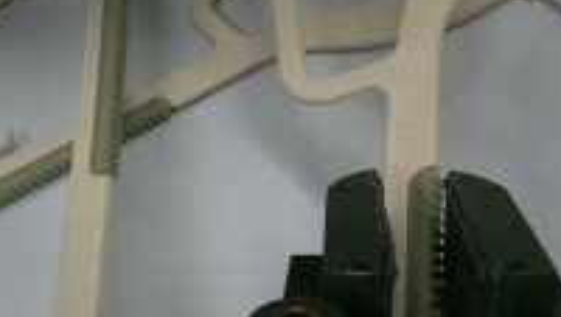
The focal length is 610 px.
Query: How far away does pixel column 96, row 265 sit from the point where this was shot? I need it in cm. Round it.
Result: 15 centimeters
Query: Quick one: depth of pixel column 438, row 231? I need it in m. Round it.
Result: 0.10 meters
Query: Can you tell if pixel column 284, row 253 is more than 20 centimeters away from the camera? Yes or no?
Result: no
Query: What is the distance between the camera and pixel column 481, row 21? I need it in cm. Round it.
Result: 17 centimeters
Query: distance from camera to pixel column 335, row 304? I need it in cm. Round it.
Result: 7 centimeters
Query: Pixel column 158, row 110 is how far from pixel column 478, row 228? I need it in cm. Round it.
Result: 11 centimeters
